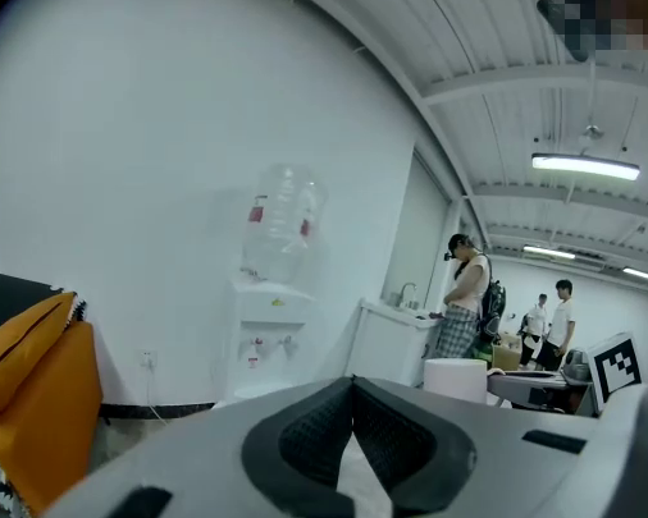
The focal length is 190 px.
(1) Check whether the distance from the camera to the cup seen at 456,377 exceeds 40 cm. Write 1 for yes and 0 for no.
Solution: 0
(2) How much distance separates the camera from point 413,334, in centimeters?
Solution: about 113.0 cm
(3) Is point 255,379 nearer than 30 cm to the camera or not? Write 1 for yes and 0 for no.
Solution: 0
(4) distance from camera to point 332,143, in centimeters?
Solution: about 119.0 cm
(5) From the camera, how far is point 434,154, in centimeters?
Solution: about 205.4 cm
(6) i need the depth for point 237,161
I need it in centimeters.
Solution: about 88.7 cm
